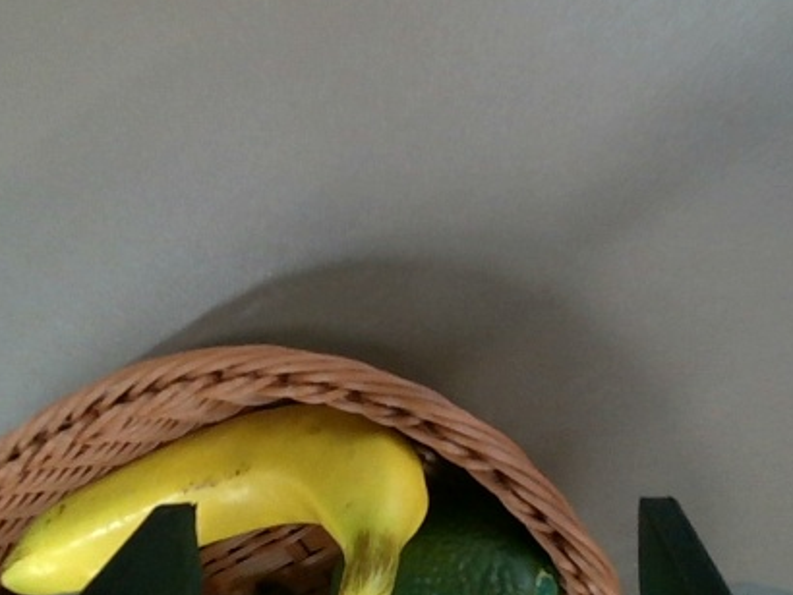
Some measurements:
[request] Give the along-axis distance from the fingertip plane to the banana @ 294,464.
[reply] About 0.074 meters.
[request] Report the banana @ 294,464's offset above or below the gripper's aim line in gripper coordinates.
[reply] In the gripper frame, the vertical correction needed to align with the banana @ 294,464 is 0.021 meters down.
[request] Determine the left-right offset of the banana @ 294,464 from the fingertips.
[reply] For the banana @ 294,464: 0.044 meters to the left.
